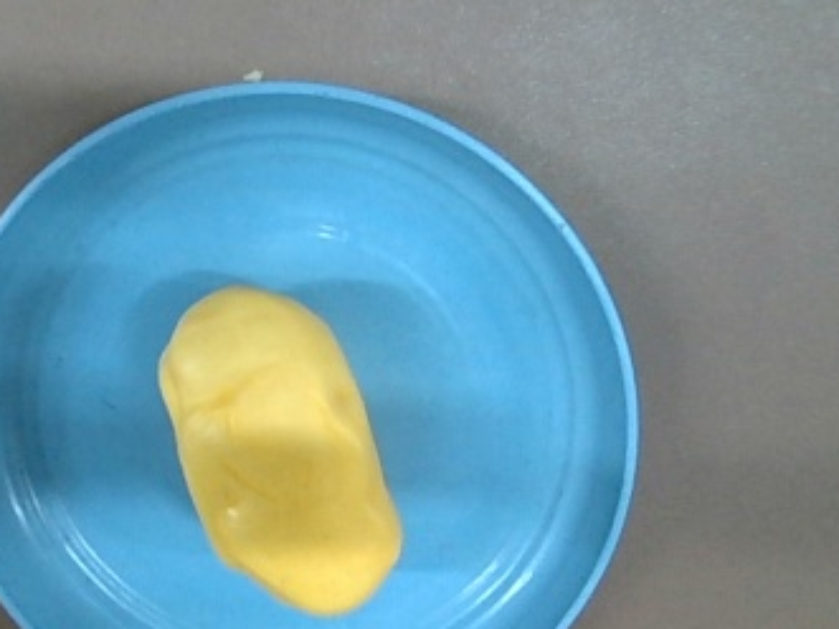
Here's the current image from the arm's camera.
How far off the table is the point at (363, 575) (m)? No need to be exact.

0.05 m

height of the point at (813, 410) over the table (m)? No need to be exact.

0.00 m

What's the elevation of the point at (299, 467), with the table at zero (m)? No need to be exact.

0.05 m

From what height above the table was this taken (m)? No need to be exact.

0.28 m

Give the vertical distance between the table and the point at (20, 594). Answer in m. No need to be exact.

0.02 m

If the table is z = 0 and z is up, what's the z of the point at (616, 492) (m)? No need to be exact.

0.02 m

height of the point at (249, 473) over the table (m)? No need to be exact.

0.06 m

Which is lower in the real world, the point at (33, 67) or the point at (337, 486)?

the point at (33, 67)

